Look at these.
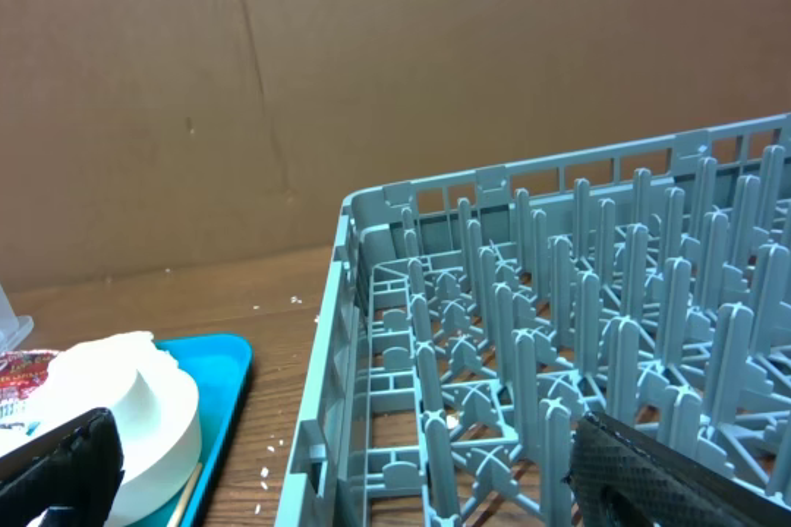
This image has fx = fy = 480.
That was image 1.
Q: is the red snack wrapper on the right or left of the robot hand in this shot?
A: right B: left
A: B
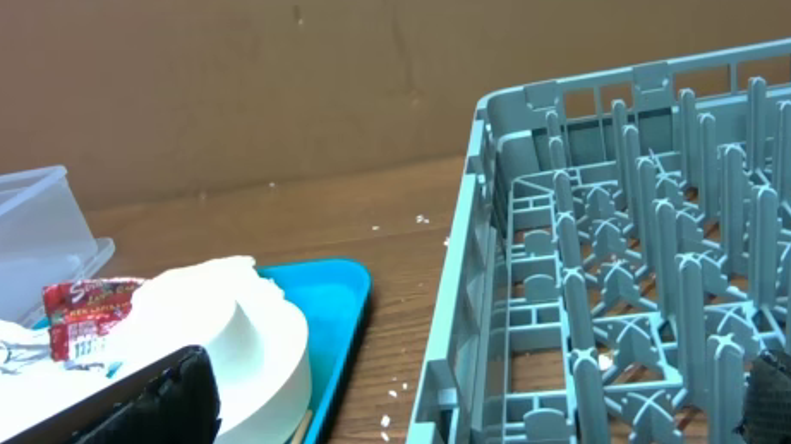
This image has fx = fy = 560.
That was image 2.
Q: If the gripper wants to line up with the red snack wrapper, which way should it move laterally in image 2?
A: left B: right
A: A
